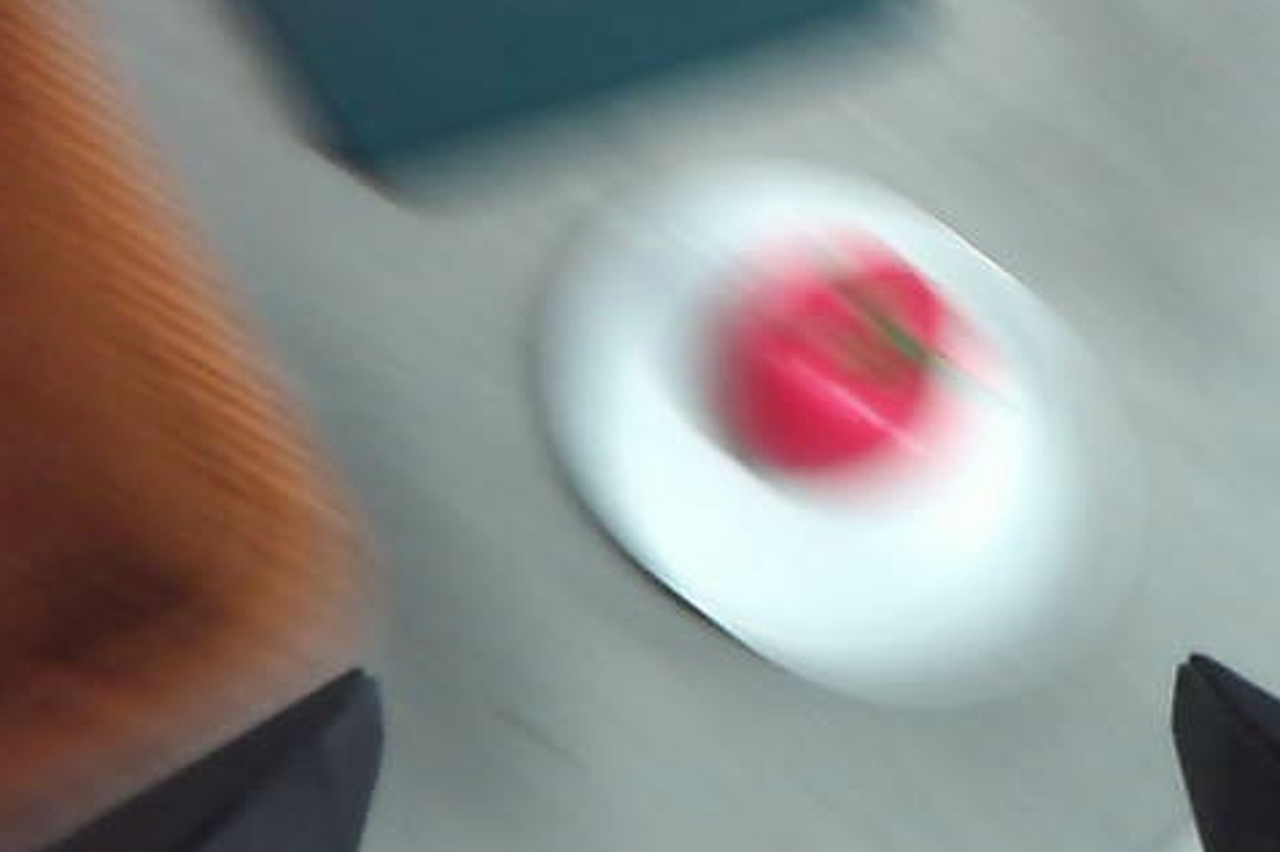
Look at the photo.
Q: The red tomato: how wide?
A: 74 mm
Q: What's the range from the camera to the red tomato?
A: 374 mm
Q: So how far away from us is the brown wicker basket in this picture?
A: 317 mm
